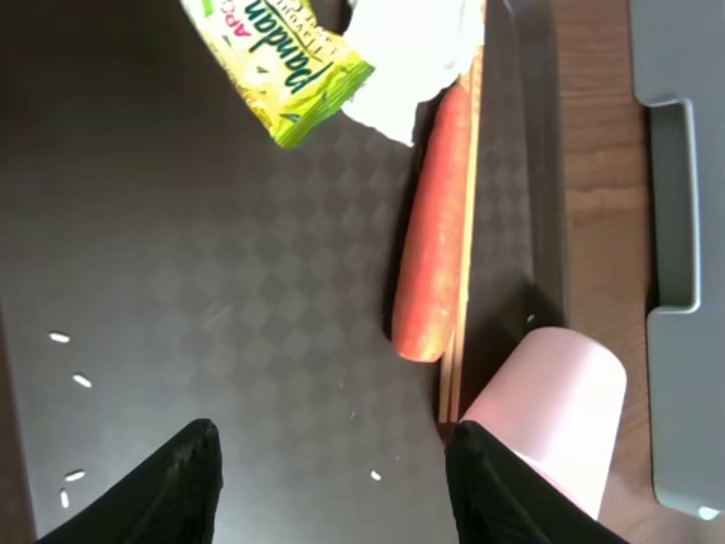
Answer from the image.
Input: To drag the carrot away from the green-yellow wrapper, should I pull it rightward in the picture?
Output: Yes.
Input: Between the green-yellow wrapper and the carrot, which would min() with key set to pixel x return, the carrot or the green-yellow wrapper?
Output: The green-yellow wrapper.
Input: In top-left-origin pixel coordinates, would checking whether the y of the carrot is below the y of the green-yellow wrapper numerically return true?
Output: No.
